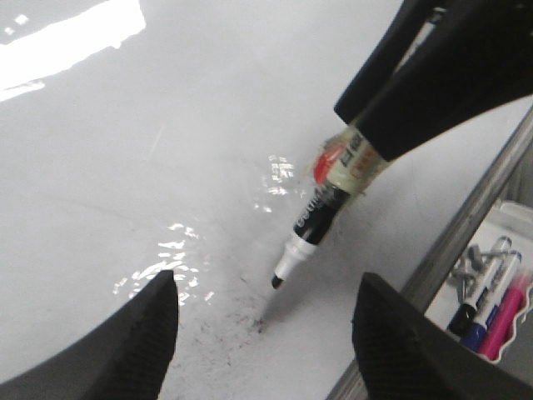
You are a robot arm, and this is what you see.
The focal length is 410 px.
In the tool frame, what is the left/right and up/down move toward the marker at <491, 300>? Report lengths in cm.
right 24.0, then down 19.6

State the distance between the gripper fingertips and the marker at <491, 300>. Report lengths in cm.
40.7

